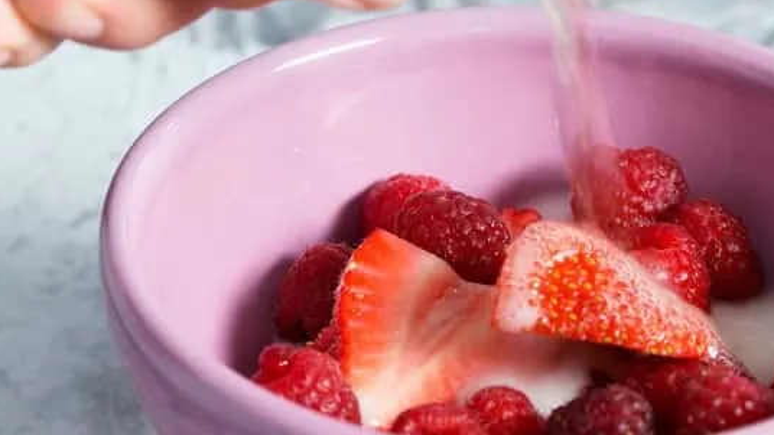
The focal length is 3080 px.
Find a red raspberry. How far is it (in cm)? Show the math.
Pixel: (630, 190)
Endpoints: (572, 208), (682, 172)
Size in the image = sqrt((682 - 572)**2 + (208 - 172)**2) = 116 px
Real size ~ 1.9 cm
Depth = focal length * real size / size in the image = 3080 * 1.9 / 116 = 50.4 cm
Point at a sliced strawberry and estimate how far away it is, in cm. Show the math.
Pixel: (595, 294)
Endpoints: (504, 262), (719, 341)
Size in the image = sqrt((719 - 504)**2 + (341 - 262)**2) = 229 px
Real size ~ 3.4 cm
Depth = focal length * real size / size in the image = 3080 * 3.4 / 229 = 45.7 cm
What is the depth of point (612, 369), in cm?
46.4
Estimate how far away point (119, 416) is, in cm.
51.2
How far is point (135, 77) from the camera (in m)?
0.62
